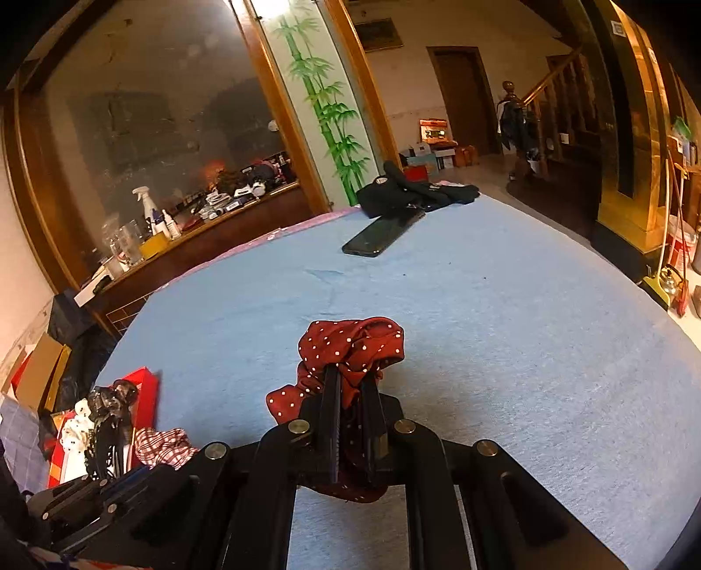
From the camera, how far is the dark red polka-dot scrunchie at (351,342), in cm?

11.8 centimetres

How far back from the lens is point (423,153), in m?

3.388 metres

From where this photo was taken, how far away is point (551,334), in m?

0.191 metres

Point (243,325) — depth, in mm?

357 millimetres

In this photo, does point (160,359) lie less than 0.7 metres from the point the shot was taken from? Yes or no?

yes

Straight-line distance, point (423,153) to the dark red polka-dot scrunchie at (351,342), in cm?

411.0 centimetres

